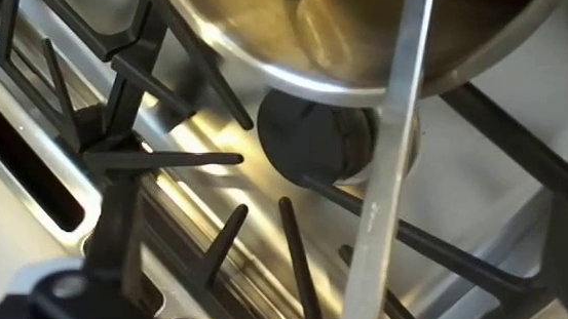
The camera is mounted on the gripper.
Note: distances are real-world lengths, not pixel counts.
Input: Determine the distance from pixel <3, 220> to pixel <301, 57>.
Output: 445 mm
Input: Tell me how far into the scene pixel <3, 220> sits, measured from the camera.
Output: 622 mm
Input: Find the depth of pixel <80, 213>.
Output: 590 mm
